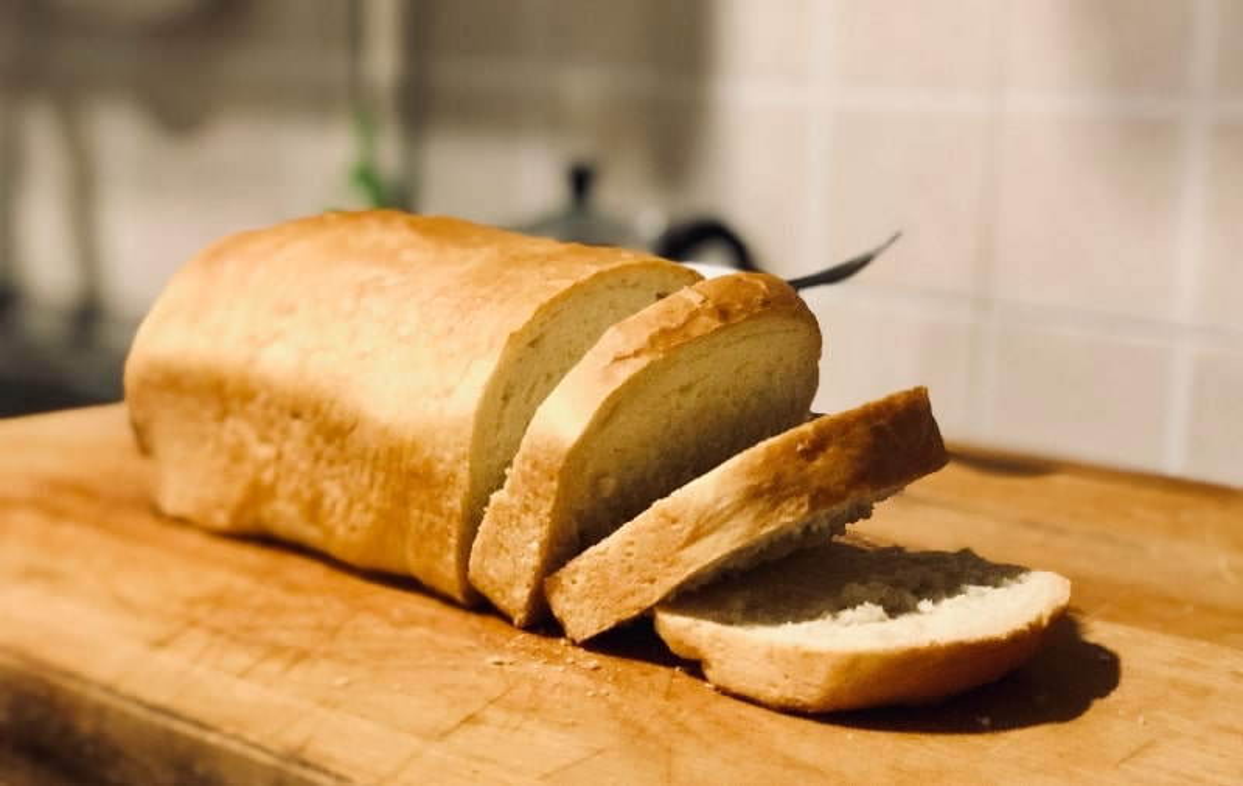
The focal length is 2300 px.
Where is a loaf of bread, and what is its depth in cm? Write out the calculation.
Position in the image: (567, 452)
Edges: (156, 313), (1065, 608)
Span in the image = sqrt((1065 - 156)**2 + (608 - 313)**2) = 956 px
Actual span ~ 27.0 cm
Depth = focal length * actual span / span in the image = 2300 * 27.0 / 956 = 65.0 cm
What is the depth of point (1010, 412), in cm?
87.4
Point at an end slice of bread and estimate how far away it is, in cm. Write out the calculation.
Position in the image: (863, 626)
Edges: (664, 639), (1061, 614)
Span in the image = sqrt((1061 - 664)**2 + (639 - 614)**2) = 398 px
Actual span ~ 10.4 cm
Depth = focal length * actual span / span in the image = 2300 * 10.4 / 398 = 60.1 cm
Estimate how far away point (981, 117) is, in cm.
86.4
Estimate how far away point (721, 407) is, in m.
0.652
